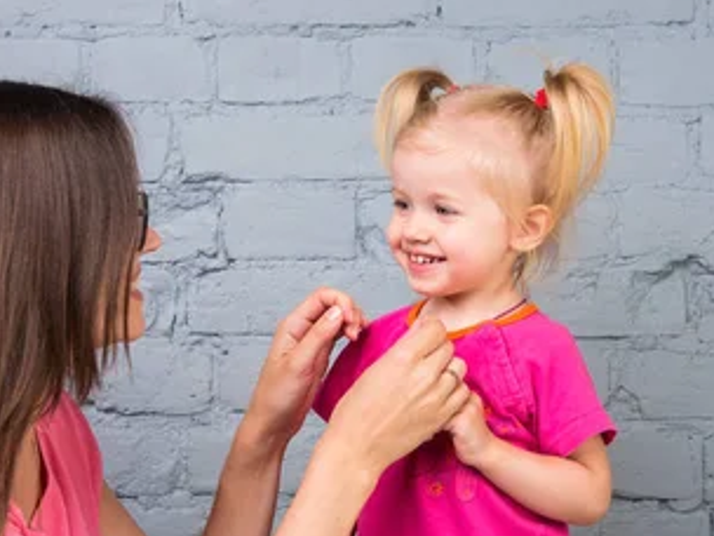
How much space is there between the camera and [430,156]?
5.32 feet

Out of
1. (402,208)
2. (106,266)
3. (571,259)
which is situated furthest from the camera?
(571,259)

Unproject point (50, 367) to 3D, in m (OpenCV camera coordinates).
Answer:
(-0.28, 0.09, 1.38)

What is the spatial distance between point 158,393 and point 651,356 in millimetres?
703

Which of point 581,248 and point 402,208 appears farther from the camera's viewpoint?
point 581,248

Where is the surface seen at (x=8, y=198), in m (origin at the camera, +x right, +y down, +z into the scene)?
(-0.31, -0.06, 1.36)

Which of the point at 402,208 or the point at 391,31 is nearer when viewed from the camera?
the point at 402,208

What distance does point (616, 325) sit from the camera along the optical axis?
6.94 ft

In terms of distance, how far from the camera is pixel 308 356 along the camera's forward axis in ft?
5.52

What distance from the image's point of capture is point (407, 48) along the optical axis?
2.13 meters

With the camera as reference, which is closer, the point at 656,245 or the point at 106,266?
the point at 106,266

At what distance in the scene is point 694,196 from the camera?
210cm

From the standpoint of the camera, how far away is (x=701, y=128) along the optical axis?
6.91 feet

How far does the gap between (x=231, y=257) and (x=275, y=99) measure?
231 mm

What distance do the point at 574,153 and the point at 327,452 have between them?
0.45 meters

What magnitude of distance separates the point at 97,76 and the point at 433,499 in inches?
34.3

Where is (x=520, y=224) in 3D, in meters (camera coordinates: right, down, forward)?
(0.18, -0.05, 1.65)

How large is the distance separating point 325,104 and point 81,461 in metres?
0.69

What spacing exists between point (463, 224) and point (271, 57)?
2.08ft

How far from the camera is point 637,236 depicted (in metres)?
2.11

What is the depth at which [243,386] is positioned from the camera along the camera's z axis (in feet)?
7.07

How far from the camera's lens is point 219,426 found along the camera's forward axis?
2.16m

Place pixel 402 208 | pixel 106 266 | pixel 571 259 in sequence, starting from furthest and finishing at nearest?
1. pixel 571 259
2. pixel 402 208
3. pixel 106 266
